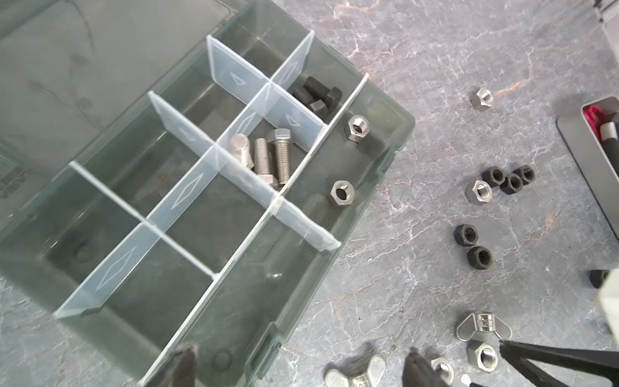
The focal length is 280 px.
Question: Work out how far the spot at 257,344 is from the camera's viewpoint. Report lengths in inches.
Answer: approx. 9.1 in

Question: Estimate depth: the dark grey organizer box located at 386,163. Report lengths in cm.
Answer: approx. 25.7 cm

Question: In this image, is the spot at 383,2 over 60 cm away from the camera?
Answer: nope

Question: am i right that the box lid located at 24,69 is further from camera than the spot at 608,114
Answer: nope

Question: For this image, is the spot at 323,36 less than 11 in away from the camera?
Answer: nope

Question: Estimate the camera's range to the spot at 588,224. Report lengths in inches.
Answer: approx. 14.3 in

